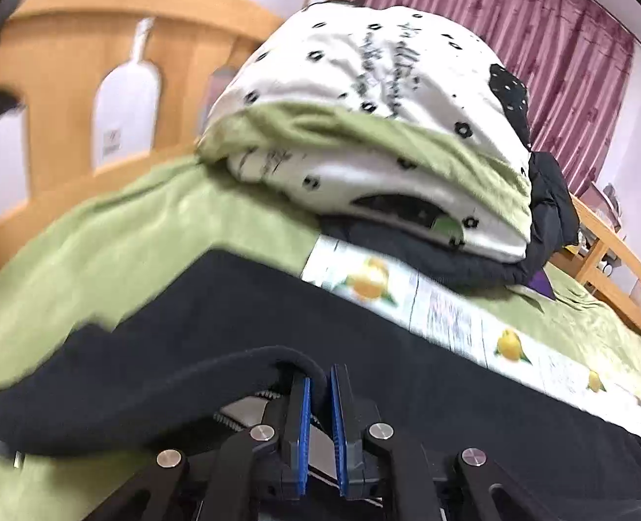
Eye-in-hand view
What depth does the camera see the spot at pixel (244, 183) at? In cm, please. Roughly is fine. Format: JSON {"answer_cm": 55}
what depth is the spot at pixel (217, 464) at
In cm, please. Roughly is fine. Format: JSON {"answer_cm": 6}
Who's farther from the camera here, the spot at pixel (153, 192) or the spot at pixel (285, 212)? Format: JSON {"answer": "spot at pixel (285, 212)"}
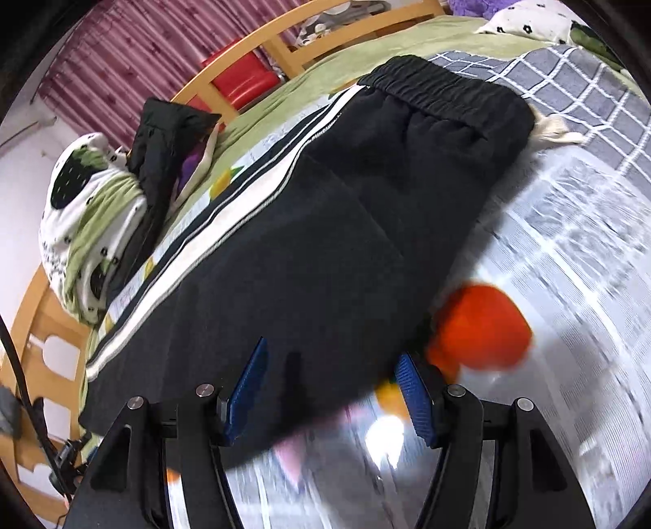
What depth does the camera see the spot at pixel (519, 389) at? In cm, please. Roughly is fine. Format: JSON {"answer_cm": 7}
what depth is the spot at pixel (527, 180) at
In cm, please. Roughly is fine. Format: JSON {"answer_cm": 11}
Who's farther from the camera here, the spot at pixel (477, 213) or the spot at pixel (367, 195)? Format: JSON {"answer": "spot at pixel (367, 195)"}
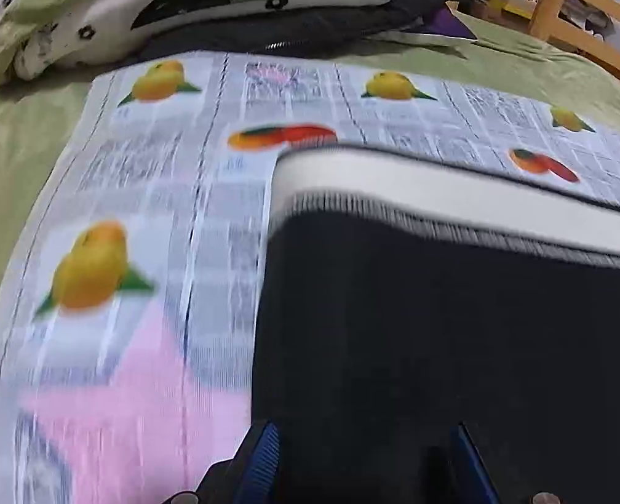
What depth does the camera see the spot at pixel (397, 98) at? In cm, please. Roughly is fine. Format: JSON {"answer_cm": 38}
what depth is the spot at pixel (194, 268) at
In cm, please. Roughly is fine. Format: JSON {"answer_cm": 21}
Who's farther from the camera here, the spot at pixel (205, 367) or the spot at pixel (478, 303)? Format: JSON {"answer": "spot at pixel (205, 367)"}
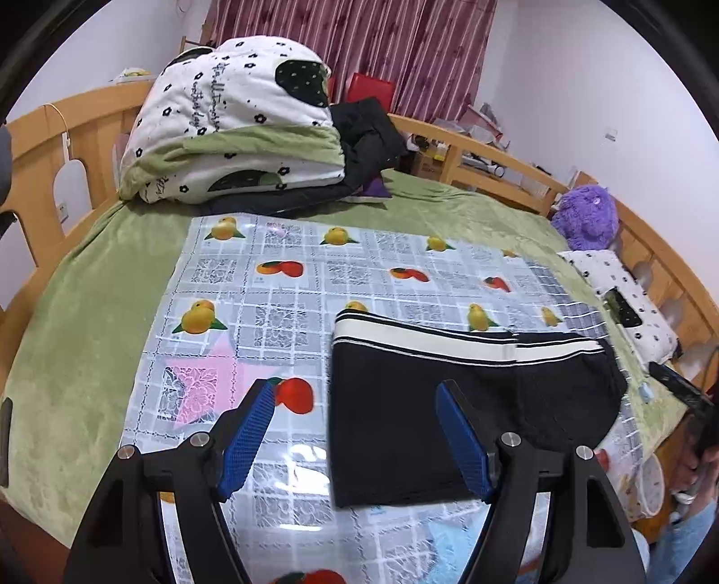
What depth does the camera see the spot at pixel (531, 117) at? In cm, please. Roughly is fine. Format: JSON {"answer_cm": 141}
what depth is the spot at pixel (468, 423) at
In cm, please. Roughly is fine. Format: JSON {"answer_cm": 8}
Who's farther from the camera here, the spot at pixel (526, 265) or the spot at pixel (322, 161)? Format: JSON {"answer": "spot at pixel (526, 265)"}
